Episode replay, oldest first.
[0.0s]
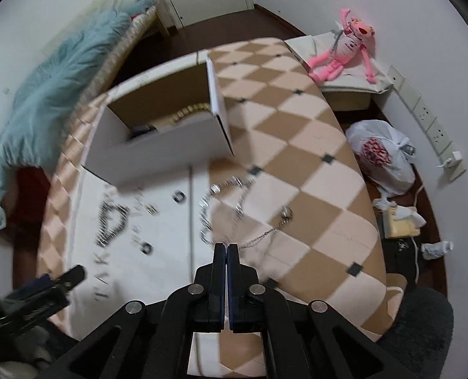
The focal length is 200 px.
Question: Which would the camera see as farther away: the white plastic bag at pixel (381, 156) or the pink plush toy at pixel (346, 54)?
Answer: The pink plush toy.

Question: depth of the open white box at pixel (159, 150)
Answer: 20.3 centimetres.

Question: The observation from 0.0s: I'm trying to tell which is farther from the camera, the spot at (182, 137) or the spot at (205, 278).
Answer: The spot at (182, 137).

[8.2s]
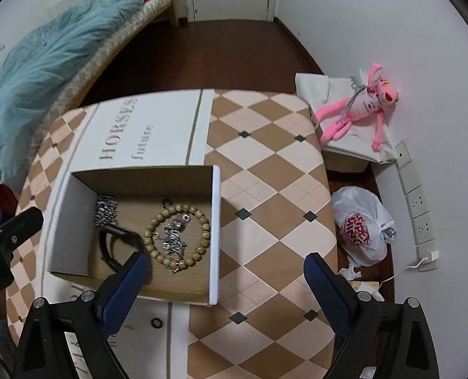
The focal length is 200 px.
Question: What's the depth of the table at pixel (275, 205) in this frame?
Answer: 23.8 centimetres.

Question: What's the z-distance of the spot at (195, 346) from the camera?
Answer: 16.5 centimetres.

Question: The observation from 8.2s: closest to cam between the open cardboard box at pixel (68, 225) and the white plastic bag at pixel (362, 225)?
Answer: The open cardboard box.

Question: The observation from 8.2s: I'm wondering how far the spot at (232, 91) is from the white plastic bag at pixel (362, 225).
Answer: 49.4 centimetres.

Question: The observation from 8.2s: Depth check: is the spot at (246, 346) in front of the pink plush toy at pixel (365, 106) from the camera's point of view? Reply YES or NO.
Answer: YES.

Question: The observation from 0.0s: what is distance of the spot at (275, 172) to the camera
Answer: 21.3 centimetres.

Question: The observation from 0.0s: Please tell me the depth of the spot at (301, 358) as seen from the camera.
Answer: 4.0 centimetres.

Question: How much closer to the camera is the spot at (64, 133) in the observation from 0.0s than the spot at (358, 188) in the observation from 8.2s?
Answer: 20.4 centimetres.

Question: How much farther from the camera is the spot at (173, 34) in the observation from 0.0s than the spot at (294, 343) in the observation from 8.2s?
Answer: 149.0 centimetres.

